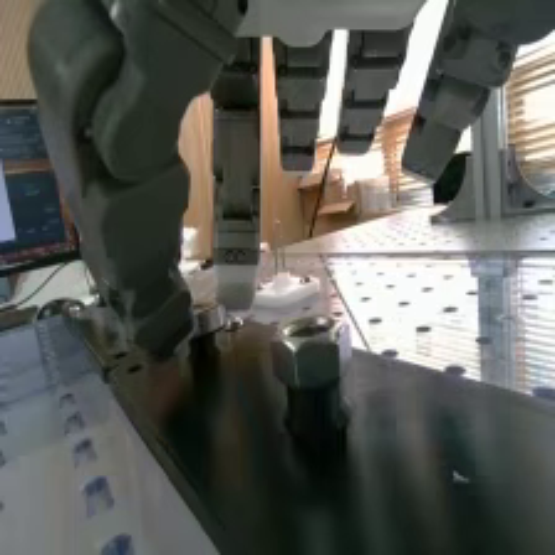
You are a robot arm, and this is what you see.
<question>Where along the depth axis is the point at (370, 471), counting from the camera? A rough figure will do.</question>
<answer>Roughly 70mm from the viewpoint.</answer>
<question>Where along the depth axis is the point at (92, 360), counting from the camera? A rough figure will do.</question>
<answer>Roughly 178mm from the viewpoint.</answer>
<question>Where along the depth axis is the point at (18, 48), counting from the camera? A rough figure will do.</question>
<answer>Roughly 2167mm from the viewpoint.</answer>
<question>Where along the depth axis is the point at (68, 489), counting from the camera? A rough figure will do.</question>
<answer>Roughly 95mm from the viewpoint.</answer>
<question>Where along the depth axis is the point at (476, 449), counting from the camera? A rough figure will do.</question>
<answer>Roughly 70mm from the viewpoint.</answer>
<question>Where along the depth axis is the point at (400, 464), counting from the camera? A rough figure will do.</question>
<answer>Roughly 70mm from the viewpoint.</answer>
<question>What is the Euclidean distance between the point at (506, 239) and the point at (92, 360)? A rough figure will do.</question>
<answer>roughly 315mm</answer>
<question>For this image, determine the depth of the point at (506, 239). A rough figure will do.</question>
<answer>Looks like 285mm.</answer>
